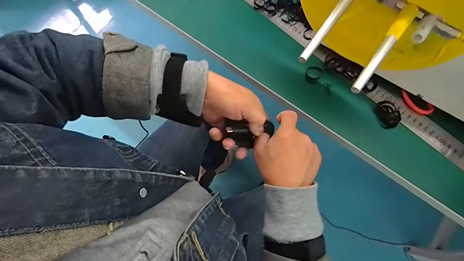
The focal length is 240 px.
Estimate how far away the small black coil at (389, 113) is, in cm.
37.4
